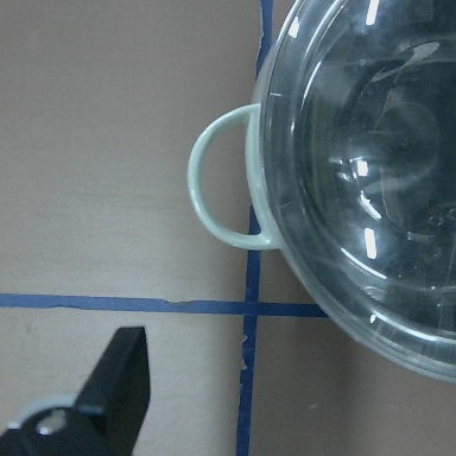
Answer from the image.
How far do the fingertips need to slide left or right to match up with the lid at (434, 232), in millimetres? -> Around 85 millimetres right.
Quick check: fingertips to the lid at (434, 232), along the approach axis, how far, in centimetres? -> The lid at (434, 232): 19.1 centimetres.
